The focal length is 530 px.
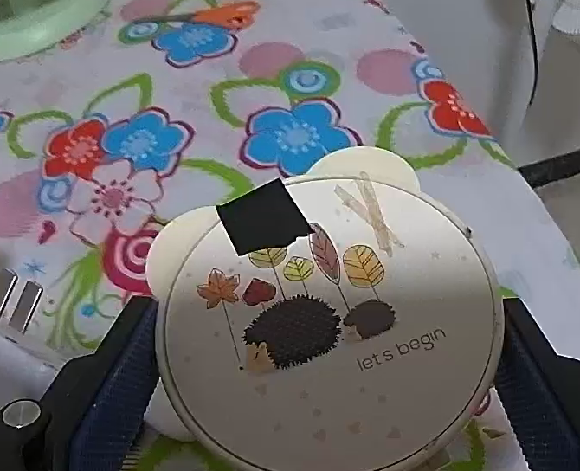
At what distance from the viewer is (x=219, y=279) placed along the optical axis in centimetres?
11.8

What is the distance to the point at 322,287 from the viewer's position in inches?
4.42

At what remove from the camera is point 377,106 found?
0.37 metres

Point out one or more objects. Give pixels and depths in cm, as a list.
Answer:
- round cream case (331, 338): 10.6 cm
- tabletop (331, 61): 40.9 cm

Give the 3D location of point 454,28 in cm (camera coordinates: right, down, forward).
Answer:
(26.8, -33.5, 79.3)

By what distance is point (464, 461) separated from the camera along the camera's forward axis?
0.708 feet

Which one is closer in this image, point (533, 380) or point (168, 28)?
point (533, 380)

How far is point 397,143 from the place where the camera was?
34.2cm

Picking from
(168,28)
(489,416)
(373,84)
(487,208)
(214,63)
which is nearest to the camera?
(489,416)

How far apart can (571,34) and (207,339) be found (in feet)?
2.24

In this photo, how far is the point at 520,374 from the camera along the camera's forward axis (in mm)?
94

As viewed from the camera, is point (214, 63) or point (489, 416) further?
point (214, 63)

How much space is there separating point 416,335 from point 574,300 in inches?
7.87

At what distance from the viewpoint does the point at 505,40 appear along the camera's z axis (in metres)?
0.83

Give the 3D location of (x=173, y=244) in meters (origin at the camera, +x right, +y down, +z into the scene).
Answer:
(-0.028, 0.003, 0.126)

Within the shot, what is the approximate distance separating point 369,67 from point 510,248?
19.1 cm

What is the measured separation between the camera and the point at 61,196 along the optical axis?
0.34 meters

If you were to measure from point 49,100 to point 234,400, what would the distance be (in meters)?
0.40
